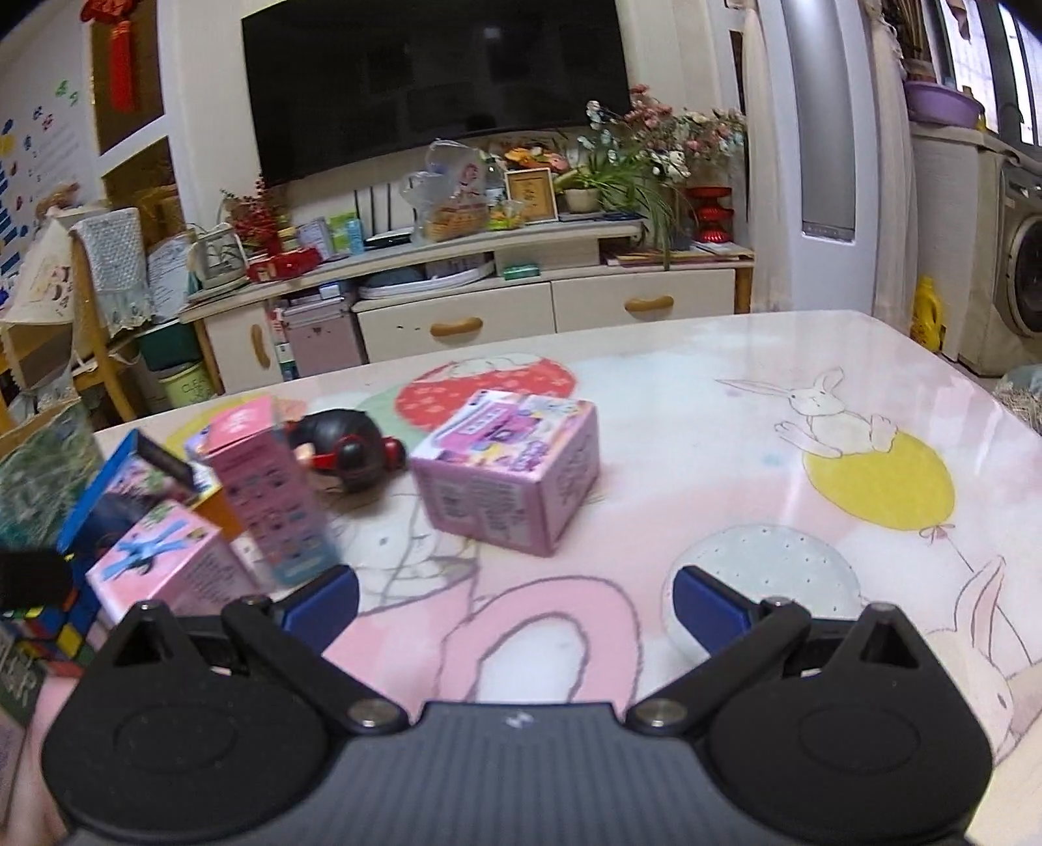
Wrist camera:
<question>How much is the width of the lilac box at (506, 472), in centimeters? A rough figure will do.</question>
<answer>10 cm</answer>
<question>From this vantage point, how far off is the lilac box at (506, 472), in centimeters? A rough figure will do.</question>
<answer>21 cm</answer>
